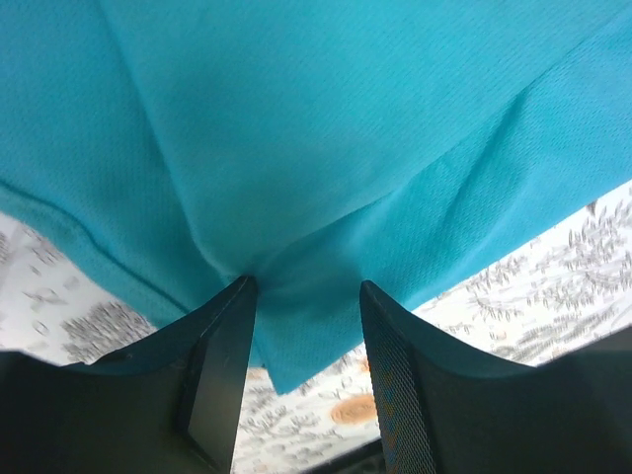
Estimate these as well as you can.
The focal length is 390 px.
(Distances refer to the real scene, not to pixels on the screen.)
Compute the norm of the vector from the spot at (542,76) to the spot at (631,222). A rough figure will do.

Approximately 11 cm.

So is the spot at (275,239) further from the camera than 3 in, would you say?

Yes.

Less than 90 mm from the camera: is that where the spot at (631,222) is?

No.

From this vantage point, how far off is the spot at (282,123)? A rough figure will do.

Approximately 11 cm.

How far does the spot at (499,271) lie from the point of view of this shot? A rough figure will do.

Approximately 18 cm.

